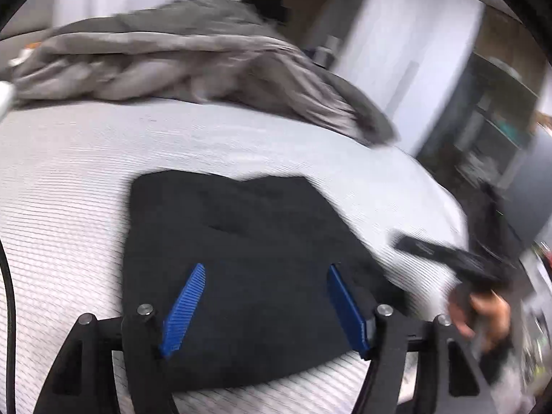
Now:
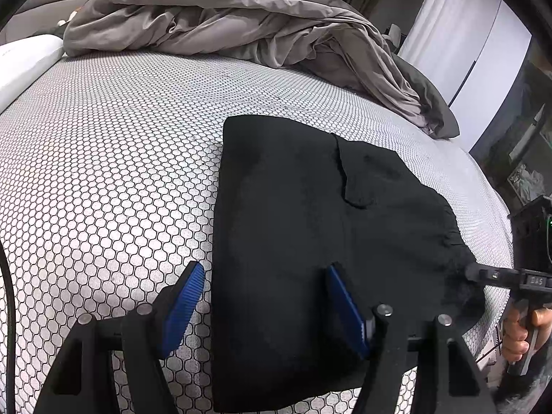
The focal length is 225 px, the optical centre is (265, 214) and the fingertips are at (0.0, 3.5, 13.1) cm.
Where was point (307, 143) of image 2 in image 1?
[206, 189]
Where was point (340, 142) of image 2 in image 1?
[237, 184]
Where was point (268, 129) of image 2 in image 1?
[171, 182]
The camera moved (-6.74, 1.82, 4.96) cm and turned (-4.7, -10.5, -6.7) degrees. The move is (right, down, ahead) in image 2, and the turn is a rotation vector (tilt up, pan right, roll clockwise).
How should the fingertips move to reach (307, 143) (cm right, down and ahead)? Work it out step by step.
Same point in image 1: (206, 189)
Lens distortion: too large to triangulate
Depth by eye ≈ 20.3 cm
Right of the camera ≈ 4.0 cm
Down from the camera ≈ -6.7 cm
From the fingertips = (right, down, depth) − fingertips = (4.0, -6.7, 20.3) − (0.0, 3.5, 13.1) = (4.0, -10.2, 7.2) cm
Between the fingers? no
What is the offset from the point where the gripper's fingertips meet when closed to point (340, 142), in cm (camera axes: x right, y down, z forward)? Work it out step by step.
Same point in image 1: (237, 184)
Lens distortion: too large to triangulate
Depth by eye ≈ 21.8 cm
Right of the camera ≈ 7.9 cm
Down from the camera ≈ -7.6 cm
From the fingertips = (right, down, depth) − fingertips = (7.9, -7.6, 21.8) − (0.0, 3.5, 13.1) = (7.9, -11.1, 8.7) cm
Between the fingers? no
